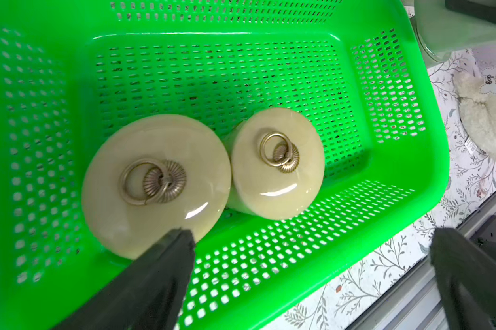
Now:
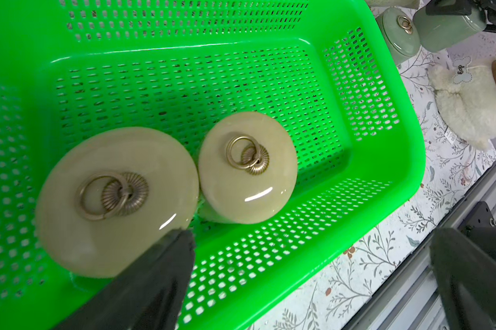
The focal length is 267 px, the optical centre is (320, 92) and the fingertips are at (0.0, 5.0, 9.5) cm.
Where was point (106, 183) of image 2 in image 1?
[148, 170]
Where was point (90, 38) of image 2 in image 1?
[130, 17]
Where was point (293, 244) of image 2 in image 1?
[314, 243]
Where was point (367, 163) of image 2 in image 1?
[388, 167]
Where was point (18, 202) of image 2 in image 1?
[60, 175]
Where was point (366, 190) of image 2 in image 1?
[387, 196]
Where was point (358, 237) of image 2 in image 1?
[379, 243]
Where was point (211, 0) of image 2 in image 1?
out of view
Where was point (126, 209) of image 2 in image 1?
[166, 197]
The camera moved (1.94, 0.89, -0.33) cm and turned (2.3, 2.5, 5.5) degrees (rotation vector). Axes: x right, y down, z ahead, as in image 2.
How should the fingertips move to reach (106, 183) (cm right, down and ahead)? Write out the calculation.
Match in image 1: (148, 170)
Lens distortion: small
With the camera's turn undone = (148, 170) rotated by (-2.3, -2.5, -5.5) degrees = (138, 202)
Disparity in x = 138 - 106 = 32 px
Pixels from centre = 138 - 320 = -182 px
Depth = (focal length × move right - pixels from centre × move ahead) / disparity = (267 × 1.94 - (-182) × (-0.33)) / 32 = (517.98 - 60.06) / 32 = 457.92 / 32 = 14.3 cm
Right of the camera ≈ -11.5 cm
Down from the camera ≈ 4.6 cm
Offset = (right, down, depth) - fingertips = (-11.5, 4.6, 14.3) - (0.0, 5.0, 9.5) = (-11.5, -0.4, 4.8) cm
Between the fingers? no
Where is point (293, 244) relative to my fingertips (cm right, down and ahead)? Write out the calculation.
Match in image 1: (314, 243)
Lens distortion: small
With the camera's turn undone = (314, 243) rotated by (-2.3, -2.5, -5.5) degrees = (317, 258)
Disparity in x = 317 - 293 = 24 px
Pixels from centre = 317 - 320 = -3 px
Depth = (focal length × move right - pixels from centre × move ahead) / disparity = (267 × 1.94 - (-3) × (-0.33)) / 24 = (517.98 - 0.99) / 24 = 516.99 / 24 = 21.5 cm
Right of the camera ≈ -2.2 cm
Down from the camera ≈ 11.5 cm
Offset = (right, down, depth) - fingertips = (-2.2, 11.5, 21.5) - (0.0, 5.0, 9.5) = (-2.2, 6.5, 12.0) cm
Between the fingers? no
